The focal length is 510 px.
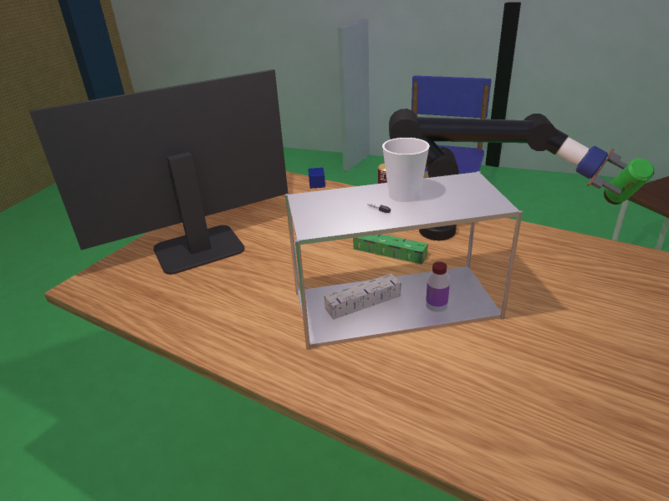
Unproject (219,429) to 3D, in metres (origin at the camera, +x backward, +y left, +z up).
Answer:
(-1.909, 0.430, -0.671)

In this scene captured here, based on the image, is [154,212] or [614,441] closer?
[614,441]

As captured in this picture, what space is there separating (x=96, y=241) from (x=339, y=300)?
62.7 centimetres

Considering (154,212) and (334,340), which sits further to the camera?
(154,212)

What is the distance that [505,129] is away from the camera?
1311 mm

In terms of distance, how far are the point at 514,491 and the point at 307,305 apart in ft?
1.855

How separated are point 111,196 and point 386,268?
2.264 ft

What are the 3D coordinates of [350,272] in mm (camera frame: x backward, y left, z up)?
(-1277, -41, -55)

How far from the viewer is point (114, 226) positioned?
1.257 metres

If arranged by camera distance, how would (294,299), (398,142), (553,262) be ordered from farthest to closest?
(553,262), (294,299), (398,142)

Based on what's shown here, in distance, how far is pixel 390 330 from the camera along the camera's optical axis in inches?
42.31

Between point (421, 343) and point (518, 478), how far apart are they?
32.5cm

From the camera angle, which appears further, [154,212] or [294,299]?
[154,212]

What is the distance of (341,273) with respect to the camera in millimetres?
1276

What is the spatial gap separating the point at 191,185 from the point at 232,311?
1.125 ft

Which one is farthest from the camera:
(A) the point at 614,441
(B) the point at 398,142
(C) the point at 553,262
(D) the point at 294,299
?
(C) the point at 553,262

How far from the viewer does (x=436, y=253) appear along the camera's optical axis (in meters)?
1.332

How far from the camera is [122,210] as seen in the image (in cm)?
124.8

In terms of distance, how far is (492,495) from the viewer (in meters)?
0.767

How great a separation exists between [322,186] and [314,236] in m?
0.798

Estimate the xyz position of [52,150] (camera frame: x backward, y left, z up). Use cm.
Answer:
(-111.4, 61.6, 21.8)

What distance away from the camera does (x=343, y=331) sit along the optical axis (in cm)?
107.7

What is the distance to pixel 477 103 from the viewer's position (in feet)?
9.084
